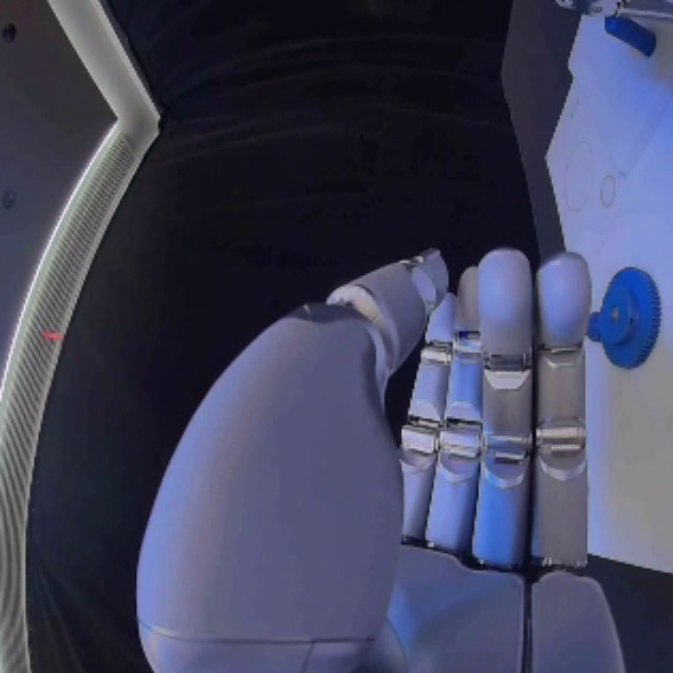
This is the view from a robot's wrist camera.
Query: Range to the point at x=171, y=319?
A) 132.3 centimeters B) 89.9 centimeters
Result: B
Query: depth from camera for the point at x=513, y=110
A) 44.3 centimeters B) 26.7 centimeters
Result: A
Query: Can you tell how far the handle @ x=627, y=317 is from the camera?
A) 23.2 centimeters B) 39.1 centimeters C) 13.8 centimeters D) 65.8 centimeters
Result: C
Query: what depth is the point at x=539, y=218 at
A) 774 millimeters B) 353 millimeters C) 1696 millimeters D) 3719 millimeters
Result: B
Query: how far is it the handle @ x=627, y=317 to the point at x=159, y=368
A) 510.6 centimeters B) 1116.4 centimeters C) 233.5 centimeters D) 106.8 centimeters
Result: D
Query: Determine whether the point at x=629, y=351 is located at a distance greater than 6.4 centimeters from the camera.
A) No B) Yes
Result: B
